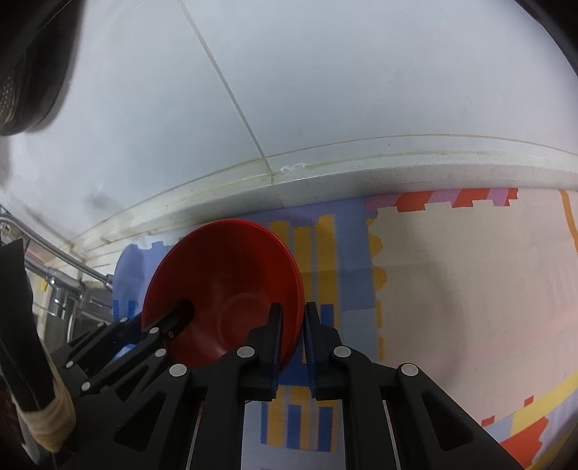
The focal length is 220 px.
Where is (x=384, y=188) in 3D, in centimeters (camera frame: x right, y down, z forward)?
(7.9, -5.3, 17.7)

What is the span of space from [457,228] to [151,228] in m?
0.328

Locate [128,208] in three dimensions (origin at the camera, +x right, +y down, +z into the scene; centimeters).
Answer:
(-21.0, -5.2, 22.4)

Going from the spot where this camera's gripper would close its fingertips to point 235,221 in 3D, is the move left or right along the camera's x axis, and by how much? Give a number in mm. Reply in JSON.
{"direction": "left", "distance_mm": 39}

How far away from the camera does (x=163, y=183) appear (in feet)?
0.638

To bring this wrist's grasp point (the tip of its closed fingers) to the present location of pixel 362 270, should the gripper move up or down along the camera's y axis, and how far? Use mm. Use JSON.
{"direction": "up", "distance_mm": 20}

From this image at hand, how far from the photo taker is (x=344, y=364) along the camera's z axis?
7.0 centimetres

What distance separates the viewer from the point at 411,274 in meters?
0.152

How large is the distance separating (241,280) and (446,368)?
0.560 ft

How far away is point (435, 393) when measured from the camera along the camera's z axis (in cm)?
5.0

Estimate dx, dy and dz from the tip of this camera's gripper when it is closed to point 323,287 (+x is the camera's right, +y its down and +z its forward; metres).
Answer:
(0.023, -0.007, 0.040)

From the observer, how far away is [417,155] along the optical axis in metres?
0.153

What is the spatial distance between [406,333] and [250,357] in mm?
116

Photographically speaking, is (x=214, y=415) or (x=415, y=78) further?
(x=415, y=78)

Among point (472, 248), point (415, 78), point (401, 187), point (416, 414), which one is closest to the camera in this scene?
point (416, 414)

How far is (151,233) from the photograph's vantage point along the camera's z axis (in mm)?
245

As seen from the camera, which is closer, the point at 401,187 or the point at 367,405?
the point at 367,405

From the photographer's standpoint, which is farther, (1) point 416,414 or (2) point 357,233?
(2) point 357,233

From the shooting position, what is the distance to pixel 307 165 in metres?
0.178

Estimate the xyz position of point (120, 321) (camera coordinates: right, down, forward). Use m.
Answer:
(-0.128, 0.054, 0.122)

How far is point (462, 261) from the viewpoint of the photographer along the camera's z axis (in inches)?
5.50

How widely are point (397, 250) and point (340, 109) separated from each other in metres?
0.115

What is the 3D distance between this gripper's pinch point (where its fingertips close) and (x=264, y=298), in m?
0.041

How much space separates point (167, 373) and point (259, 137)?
0.533ft

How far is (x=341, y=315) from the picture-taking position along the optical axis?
15.7 cm

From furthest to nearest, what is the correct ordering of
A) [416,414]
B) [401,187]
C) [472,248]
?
[401,187], [472,248], [416,414]

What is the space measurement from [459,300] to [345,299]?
92mm
